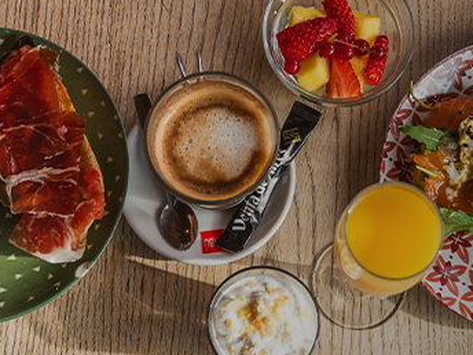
How far is the cured ham slice at (41, 156) away from the saucer at (208, 220) (inches)? Use a full sentence.
The distance of the cured ham slice at (41, 156) from the saucer at (208, 220) is about 5.2 inches.

Tell me how far into the scene the cured ham slice at (41, 156) sits, measured from the camera. In inches, please. Use a full sentence.
Measured from the camera, the cured ham slice at (41, 156) is 20.6 inches away.

At what distance from the camera does the saucer at (208, 220) appear (inches)? Use a full sentence.
In camera coordinates, the saucer at (208, 220) has a depth of 21.4 inches.

Pixel (305, 314) closer than 30 inches to the lens? (Y/N)
Y

